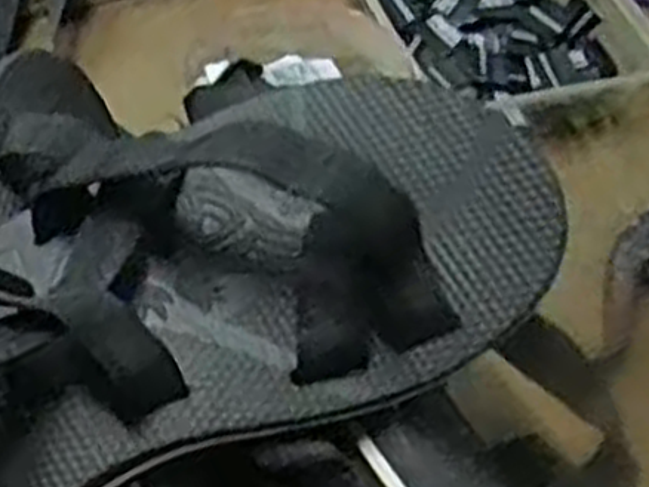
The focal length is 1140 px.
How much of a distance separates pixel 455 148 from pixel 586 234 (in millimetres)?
214

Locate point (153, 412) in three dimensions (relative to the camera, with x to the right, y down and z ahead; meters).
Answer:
(-0.044, 0.044, 0.296)

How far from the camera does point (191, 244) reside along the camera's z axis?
1.049 ft

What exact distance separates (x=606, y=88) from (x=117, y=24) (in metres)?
0.233

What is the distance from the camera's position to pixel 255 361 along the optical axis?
305 mm

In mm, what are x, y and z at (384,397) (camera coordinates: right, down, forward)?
(16, 41, 307)

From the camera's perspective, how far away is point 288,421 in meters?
0.301

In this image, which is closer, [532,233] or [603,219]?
[532,233]

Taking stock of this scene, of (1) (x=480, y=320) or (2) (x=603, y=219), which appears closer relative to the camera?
(1) (x=480, y=320)

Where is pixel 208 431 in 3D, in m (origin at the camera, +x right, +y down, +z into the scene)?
(-0.030, 0.049, 0.298)

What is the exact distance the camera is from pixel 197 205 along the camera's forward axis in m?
0.325

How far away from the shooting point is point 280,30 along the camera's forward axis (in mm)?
526

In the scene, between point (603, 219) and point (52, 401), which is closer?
point (52, 401)

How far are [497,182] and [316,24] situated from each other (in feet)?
0.763

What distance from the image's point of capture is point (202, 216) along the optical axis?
32.4 cm

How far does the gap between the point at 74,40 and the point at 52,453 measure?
29.2 cm

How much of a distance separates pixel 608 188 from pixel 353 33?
13.3 centimetres

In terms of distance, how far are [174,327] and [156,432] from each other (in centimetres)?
2.8

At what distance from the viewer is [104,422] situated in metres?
0.295

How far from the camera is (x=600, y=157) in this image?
0.515 meters

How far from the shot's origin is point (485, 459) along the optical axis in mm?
347
